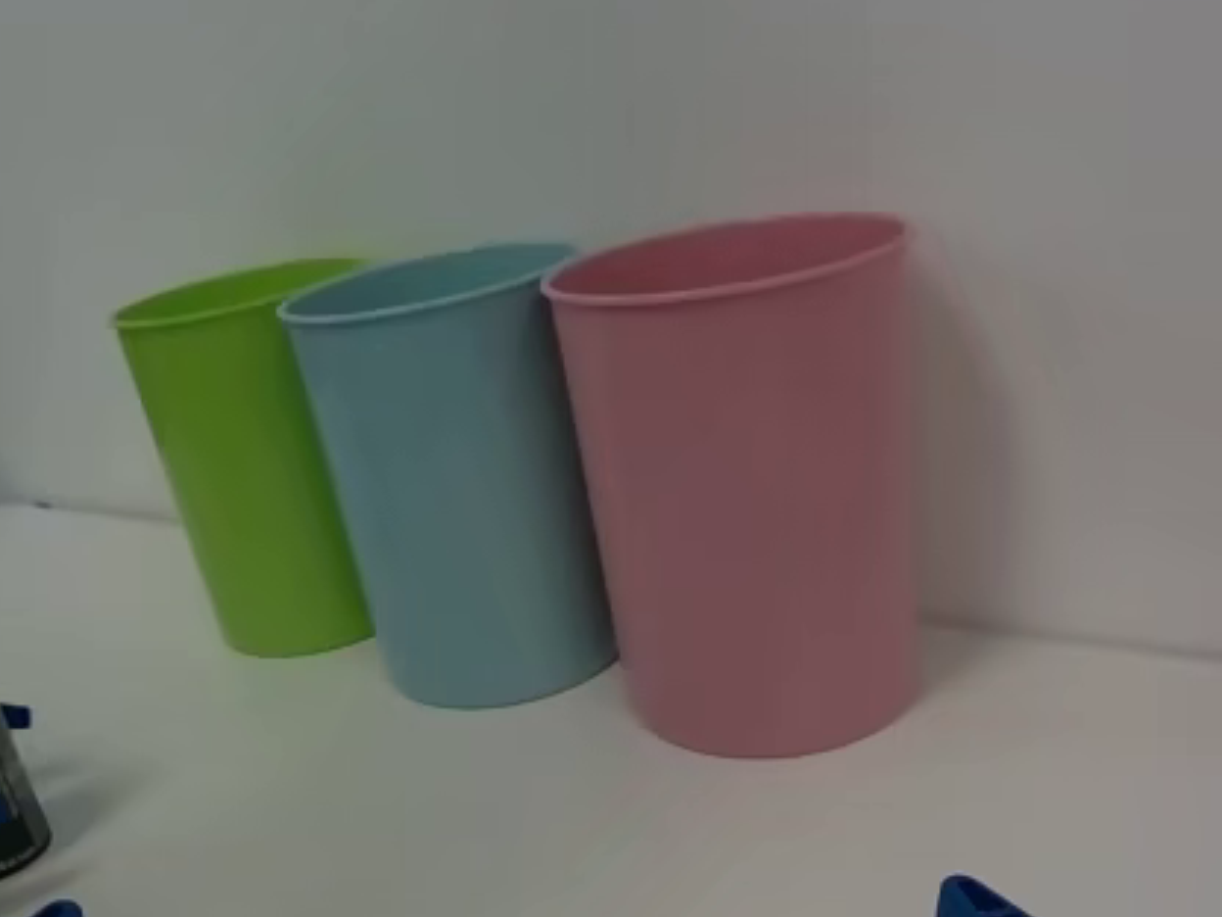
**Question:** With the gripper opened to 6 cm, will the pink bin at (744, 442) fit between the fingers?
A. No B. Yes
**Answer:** A

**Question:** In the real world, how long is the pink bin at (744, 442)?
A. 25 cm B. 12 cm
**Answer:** A

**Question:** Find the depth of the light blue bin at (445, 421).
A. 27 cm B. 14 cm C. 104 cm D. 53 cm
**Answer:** D

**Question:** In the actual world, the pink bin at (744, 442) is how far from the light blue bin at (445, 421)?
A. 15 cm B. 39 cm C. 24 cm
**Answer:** A

